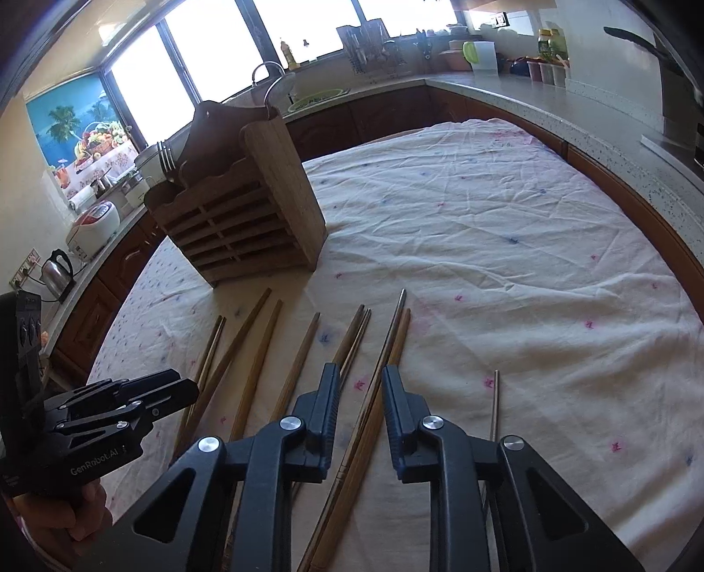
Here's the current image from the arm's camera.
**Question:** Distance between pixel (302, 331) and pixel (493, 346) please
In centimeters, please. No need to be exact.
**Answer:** About 13 centimeters.

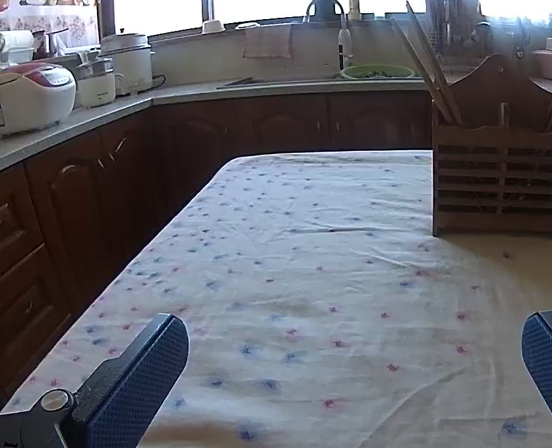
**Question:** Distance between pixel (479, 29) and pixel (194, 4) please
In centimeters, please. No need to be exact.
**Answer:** About 152 centimeters.

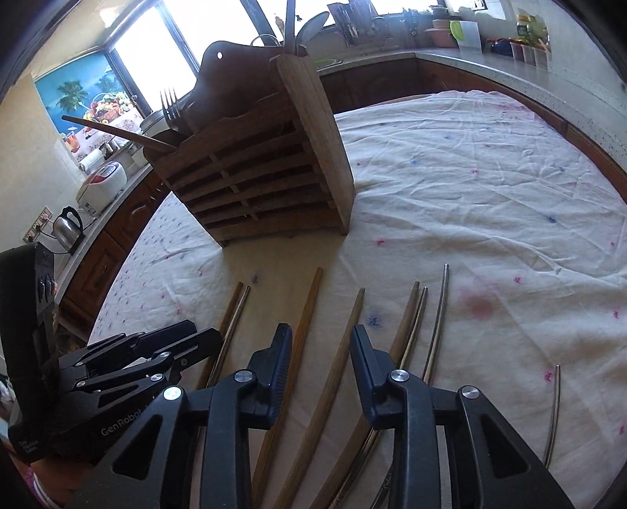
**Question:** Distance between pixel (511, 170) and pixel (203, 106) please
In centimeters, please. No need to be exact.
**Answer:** About 27 centimeters.

